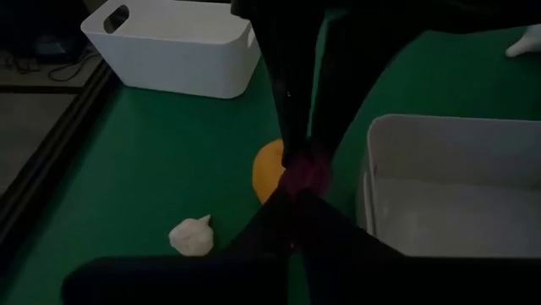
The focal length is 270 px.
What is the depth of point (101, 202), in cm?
27.2
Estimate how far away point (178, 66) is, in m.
0.315
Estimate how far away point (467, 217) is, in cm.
24.0
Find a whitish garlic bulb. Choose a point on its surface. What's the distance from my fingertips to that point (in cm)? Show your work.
Where the fingertips would meet: pixel (297, 202), depth ≈ 11.0 cm
Whitish garlic bulb: pixel (190, 235), depth ≈ 22.0 cm
Forward = object depth − fingertip depth = 22.0 − 11.0 = 11.0 cm
Right of the fingertips ≈ -7.6 cm
Down from the fingertips ≈ 4.6 cm
Total distance = √(forward² + right² + down²) = √(11.0² + (-7.6)² + 4.6²) = 14.1 cm
